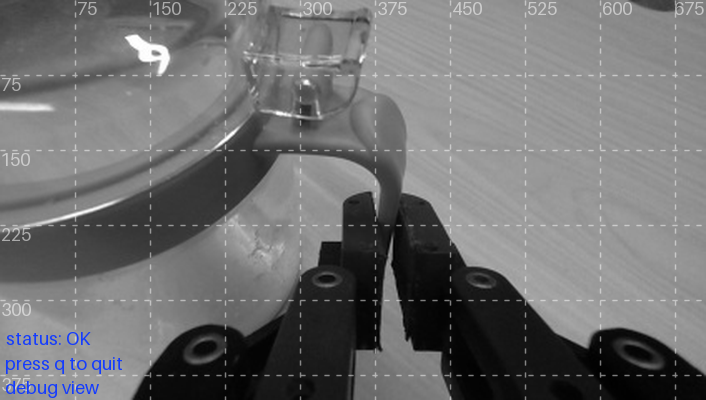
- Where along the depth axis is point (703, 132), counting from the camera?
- ~21 cm
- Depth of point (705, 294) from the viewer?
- ~15 cm
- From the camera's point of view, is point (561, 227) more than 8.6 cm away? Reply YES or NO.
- YES
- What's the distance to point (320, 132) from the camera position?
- ~8 cm
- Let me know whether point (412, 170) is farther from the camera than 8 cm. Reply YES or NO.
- YES
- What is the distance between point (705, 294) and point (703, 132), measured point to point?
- ~12 cm
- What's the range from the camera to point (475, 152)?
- ~19 cm
